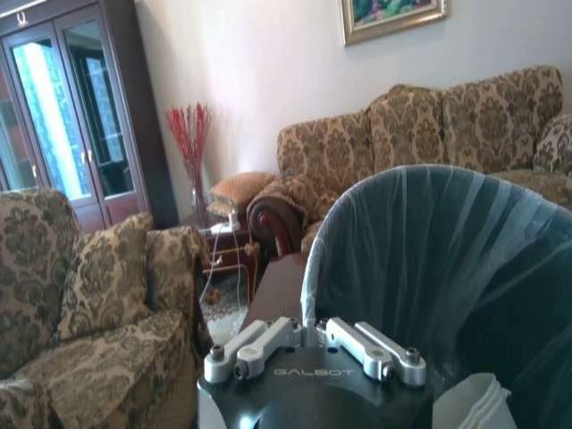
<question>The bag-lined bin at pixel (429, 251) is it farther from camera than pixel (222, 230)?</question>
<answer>No.</answer>
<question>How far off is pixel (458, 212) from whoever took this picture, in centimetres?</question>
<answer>Approx. 25.0 centimetres.</answer>
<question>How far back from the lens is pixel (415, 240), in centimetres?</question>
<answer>Approx. 25.6 centimetres.</answer>
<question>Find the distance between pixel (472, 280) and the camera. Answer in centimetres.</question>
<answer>Approx. 25.7 centimetres.</answer>
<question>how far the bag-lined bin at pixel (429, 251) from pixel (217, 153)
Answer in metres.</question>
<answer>Approx. 2.684 metres.</answer>
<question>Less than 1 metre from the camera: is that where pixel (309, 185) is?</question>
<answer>No.</answer>
